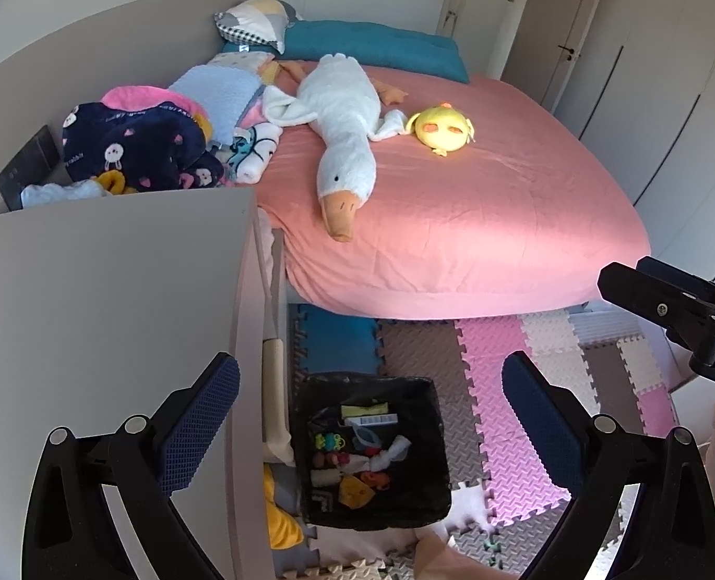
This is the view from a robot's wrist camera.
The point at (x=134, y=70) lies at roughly 58.4 centimetres from the camera.
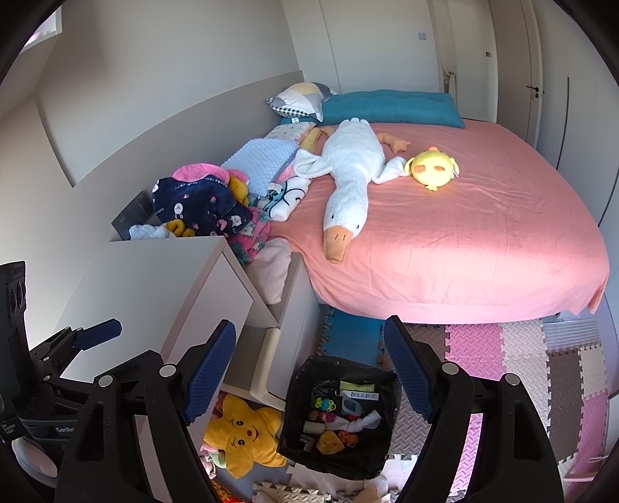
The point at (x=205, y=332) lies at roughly 34.9 centimetres from the camera.
